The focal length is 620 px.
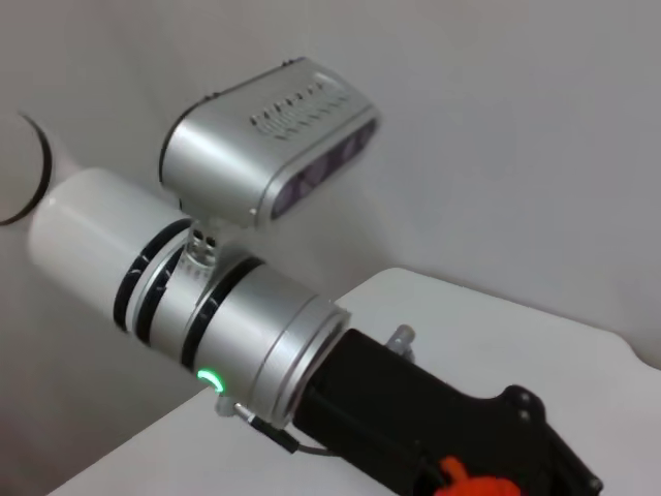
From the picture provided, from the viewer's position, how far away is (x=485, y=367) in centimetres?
60.4

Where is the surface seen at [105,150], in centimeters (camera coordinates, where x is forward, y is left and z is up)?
(126.0, 46.3, 19.8)

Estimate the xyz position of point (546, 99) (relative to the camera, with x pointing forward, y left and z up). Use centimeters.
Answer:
(49.7, -16.5, 11.8)

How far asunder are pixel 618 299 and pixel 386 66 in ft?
1.016

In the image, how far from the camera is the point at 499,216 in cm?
61.9

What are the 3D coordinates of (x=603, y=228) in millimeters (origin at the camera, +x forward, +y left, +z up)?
(523, -221, 17)

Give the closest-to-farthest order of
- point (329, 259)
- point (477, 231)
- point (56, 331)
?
1. point (477, 231)
2. point (329, 259)
3. point (56, 331)

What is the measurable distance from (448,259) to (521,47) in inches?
11.58

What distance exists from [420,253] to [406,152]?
14.4 centimetres

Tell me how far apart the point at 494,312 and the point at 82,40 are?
91.7cm

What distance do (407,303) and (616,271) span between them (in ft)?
0.919

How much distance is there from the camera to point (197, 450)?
0.683m

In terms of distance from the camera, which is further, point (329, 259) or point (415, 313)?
point (329, 259)

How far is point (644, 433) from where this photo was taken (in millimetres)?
468

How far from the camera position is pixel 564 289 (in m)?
0.600

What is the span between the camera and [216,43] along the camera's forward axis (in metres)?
0.906

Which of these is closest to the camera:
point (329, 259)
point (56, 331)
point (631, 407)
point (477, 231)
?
point (631, 407)

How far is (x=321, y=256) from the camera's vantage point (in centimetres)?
101.5

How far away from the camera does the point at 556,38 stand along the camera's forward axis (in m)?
0.459

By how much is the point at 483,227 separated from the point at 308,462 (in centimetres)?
29.1

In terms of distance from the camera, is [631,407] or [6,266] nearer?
[631,407]

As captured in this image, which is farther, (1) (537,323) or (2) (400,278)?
(2) (400,278)

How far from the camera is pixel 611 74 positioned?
440 mm
